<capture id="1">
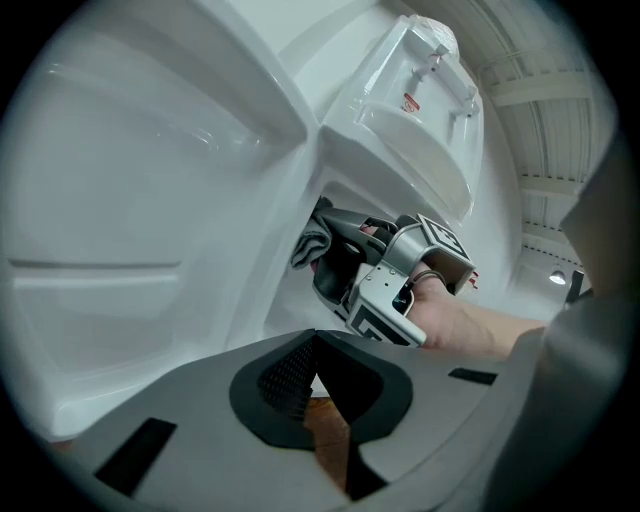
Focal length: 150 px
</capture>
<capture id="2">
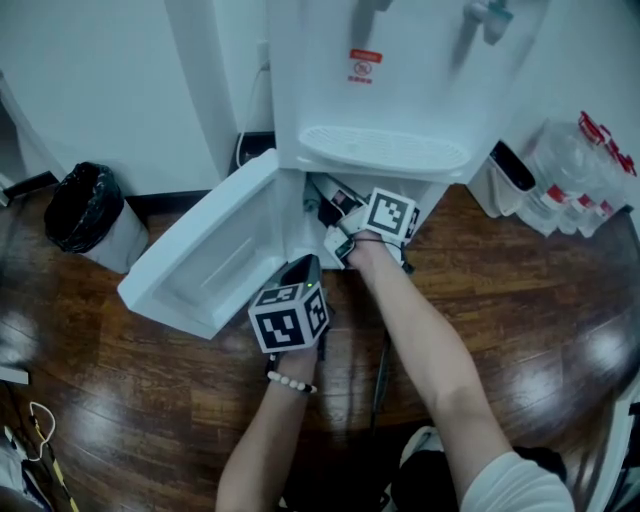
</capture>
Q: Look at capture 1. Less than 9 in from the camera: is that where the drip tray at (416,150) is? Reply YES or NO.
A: YES.
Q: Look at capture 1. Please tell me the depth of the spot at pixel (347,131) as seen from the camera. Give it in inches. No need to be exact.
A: It's 4 in away.
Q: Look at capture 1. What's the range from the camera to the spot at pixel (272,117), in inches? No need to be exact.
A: Estimated at 4 in.
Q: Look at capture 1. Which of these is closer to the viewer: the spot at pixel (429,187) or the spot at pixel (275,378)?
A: Looks like the spot at pixel (275,378).
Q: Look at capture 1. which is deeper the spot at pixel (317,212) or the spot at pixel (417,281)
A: The spot at pixel (317,212) is further.
